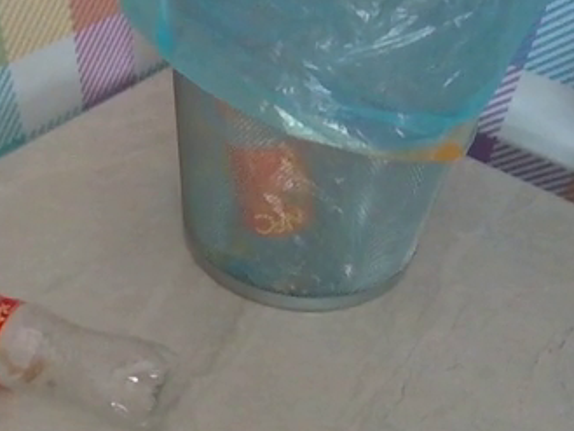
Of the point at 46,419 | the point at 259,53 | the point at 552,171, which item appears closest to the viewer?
the point at 259,53

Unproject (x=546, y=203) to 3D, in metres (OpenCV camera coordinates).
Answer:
(0.253, -0.011, 0.716)

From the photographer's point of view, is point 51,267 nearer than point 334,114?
No

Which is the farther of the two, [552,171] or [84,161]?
[552,171]

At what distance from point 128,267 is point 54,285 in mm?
65

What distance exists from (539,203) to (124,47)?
48.9 cm

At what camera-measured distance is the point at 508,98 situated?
2.579 feet

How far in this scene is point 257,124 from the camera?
44.3 cm

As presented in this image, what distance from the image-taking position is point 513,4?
0.389 metres

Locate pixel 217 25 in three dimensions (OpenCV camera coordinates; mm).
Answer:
(-41, -109, 397)

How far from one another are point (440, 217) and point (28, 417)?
419mm

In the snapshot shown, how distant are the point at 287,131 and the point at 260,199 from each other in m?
0.095

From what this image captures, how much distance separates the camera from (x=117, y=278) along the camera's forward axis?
1.886 feet

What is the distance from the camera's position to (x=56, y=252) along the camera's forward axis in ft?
1.939

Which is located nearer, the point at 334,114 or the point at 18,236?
the point at 334,114

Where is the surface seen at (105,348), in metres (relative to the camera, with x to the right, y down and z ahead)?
(-0.125, 0.091, 0.457)

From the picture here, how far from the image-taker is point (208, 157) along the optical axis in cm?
50.0

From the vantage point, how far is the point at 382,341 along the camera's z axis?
557 millimetres

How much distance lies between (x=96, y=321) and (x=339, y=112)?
272 mm

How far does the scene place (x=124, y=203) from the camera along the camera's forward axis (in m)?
0.651

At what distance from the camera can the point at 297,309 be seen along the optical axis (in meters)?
0.570

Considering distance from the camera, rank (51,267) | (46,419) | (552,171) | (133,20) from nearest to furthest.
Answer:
1. (133,20)
2. (46,419)
3. (51,267)
4. (552,171)

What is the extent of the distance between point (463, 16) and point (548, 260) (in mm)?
346
